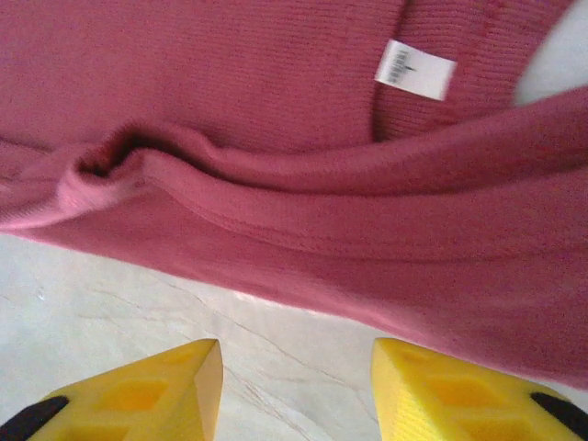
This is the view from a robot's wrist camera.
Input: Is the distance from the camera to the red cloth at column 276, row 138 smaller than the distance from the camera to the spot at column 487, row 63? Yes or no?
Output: no
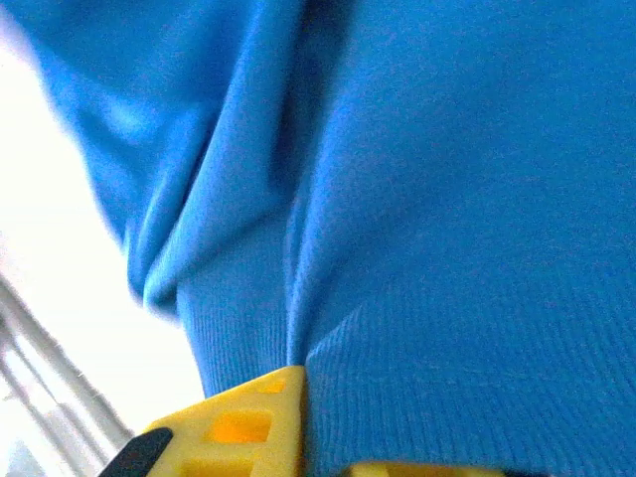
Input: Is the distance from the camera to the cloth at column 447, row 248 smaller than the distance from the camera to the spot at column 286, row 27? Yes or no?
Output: yes
